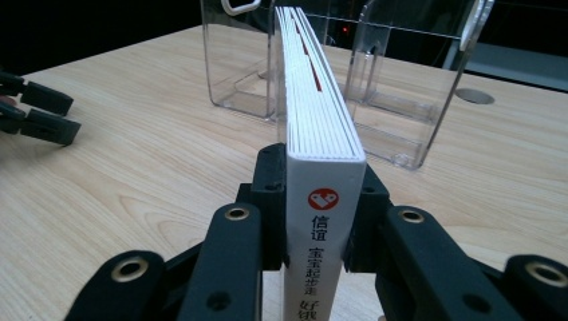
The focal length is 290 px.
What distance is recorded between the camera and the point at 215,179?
24.6cm

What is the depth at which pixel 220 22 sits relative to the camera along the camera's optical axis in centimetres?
31.0

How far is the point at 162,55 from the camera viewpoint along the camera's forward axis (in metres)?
0.485

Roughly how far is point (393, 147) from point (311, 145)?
0.244m

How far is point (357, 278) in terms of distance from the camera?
0.179 m

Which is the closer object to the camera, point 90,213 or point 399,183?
point 90,213

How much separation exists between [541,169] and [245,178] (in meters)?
0.275

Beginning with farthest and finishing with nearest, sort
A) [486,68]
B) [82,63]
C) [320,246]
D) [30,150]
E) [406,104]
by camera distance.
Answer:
[486,68] → [82,63] → [406,104] → [30,150] → [320,246]

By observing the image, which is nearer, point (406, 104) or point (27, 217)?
point (27, 217)

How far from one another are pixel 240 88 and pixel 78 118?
0.615 ft

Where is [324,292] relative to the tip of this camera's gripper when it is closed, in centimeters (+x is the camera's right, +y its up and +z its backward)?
(0.4, -3.4, 2.3)

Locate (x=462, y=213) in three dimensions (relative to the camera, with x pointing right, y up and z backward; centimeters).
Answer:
(13.9, -4.1, -22.4)

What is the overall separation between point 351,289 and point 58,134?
0.923 ft

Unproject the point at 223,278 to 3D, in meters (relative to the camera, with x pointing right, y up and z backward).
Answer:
(-0.011, -0.021, -0.052)

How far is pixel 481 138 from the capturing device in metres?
0.309

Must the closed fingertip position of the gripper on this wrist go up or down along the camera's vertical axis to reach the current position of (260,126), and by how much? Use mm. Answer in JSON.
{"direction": "up", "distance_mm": 43}

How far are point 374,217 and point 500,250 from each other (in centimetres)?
17.9

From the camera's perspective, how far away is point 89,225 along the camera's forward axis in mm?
205

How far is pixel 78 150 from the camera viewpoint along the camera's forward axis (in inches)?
10.77

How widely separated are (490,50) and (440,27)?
1.489m

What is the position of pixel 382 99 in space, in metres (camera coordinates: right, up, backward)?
(0.127, 0.078, -0.374)

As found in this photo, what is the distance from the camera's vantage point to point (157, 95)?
367 millimetres

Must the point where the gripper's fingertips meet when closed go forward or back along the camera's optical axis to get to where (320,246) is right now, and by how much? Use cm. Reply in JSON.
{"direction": "back", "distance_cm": 3.3}

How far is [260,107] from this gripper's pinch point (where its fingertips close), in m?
0.241

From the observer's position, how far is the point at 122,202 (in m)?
0.224

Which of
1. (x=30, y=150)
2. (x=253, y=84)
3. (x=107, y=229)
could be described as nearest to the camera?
(x=107, y=229)
